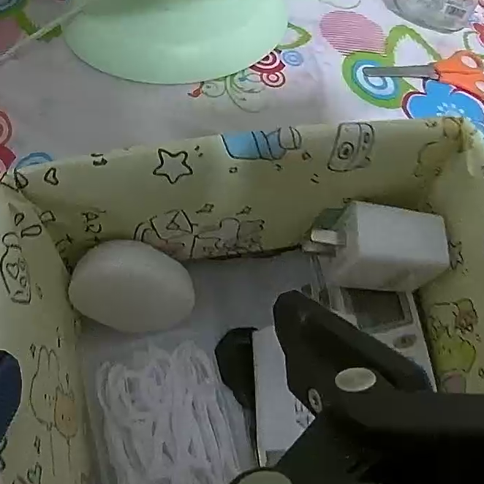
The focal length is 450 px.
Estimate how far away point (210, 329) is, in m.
0.215
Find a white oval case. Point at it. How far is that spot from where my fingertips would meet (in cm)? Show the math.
Where the fingertips would meet: at (185, 349), depth ≈ 13.1 cm
White oval case: at (129, 284), depth ≈ 18.0 cm
Forward = object depth - fingertip depth = 18.0 - 13.1 = 4.9 cm
Right of the fingertips ≈ -2.2 cm
Down from the fingertips ≈ -1.3 cm
Total distance = √(forward² + right² + down²) = √(4.9² + (-2.2)² + (-1.3)²) = 5.5 cm
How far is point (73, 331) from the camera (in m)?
0.192
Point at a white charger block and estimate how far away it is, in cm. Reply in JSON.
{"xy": [389, 245], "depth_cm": 17.1}
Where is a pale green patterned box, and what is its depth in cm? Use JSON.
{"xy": [28, 306], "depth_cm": 14.5}
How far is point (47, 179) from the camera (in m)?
0.150
